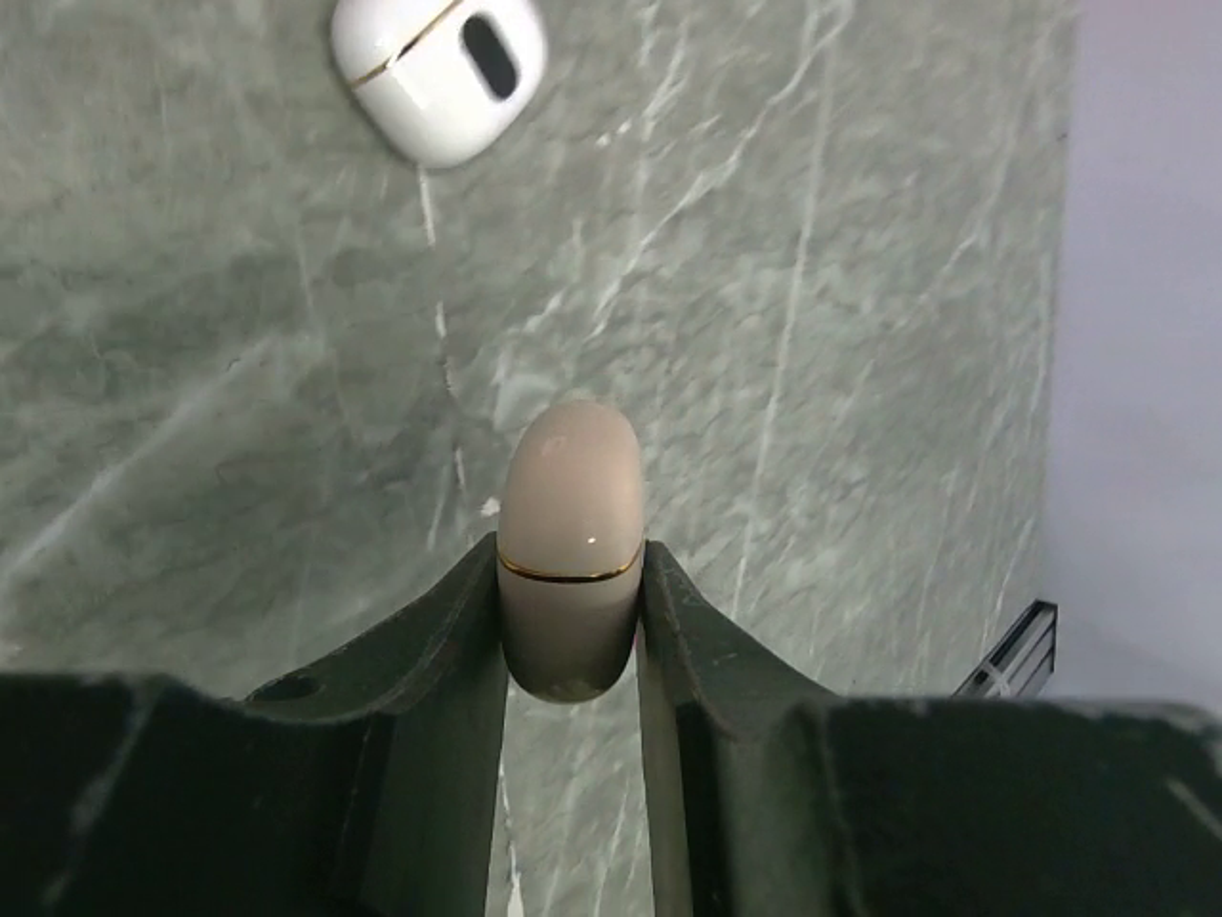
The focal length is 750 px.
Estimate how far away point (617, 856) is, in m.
0.286
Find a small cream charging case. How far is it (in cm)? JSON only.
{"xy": [443, 71], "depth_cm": 16.9}
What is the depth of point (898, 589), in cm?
44.9
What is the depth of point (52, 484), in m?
0.145
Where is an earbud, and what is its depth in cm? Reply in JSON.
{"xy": [569, 535], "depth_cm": 11.2}
